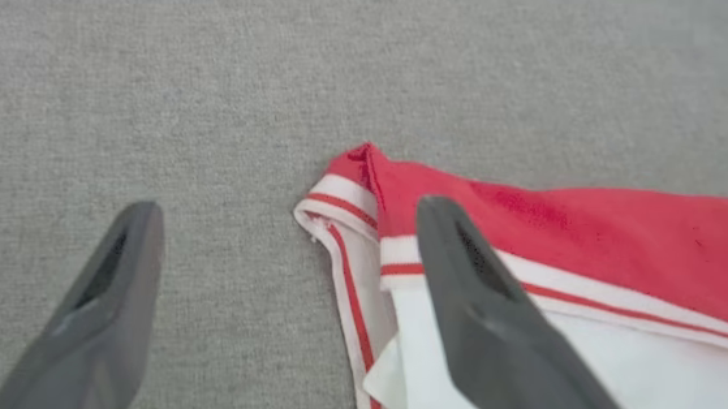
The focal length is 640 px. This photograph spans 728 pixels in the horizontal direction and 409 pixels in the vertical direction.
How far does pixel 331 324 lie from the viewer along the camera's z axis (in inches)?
8.96

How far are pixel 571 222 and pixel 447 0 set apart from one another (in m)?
0.130

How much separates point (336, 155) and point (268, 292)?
2.48 inches

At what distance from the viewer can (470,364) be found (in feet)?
0.271

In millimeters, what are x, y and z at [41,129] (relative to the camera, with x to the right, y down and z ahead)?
(-124, -28, 231)

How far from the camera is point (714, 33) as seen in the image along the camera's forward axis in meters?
0.355

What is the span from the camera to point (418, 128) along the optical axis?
27.2 cm

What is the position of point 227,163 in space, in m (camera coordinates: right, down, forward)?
(-0.053, -0.016, 0.243)

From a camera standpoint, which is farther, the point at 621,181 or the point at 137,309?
the point at 621,181

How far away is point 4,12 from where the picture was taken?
0.831ft

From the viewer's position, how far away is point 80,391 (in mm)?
70

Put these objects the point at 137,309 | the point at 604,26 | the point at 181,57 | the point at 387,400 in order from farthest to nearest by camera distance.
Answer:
the point at 604,26, the point at 181,57, the point at 387,400, the point at 137,309

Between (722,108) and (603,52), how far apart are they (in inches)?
2.47

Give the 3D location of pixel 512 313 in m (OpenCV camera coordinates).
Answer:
(0.017, 0.012, 0.078)

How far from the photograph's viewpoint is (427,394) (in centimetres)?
20.4

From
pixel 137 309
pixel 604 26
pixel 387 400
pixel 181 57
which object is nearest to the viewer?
pixel 137 309

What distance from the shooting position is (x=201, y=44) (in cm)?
26.7

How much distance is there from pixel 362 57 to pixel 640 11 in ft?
0.548

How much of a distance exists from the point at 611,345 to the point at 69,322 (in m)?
0.190

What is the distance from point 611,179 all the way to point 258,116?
0.501 feet

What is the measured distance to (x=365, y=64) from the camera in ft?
0.926

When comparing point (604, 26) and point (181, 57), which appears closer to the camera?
point (181, 57)

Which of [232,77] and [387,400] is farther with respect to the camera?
[232,77]
